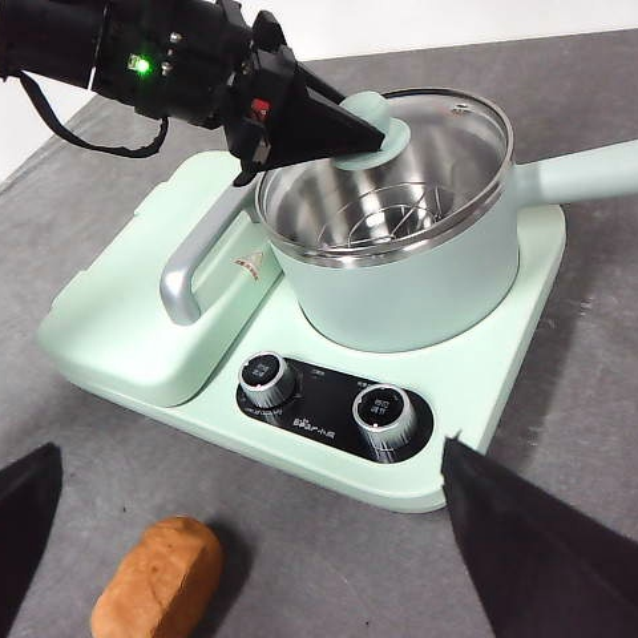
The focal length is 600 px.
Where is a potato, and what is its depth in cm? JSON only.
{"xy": [158, 580], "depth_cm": 35.0}
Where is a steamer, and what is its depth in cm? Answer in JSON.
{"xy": [402, 286], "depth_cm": 34.1}
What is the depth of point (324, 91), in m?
0.36
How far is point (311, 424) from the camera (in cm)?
37.1
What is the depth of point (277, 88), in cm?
31.2
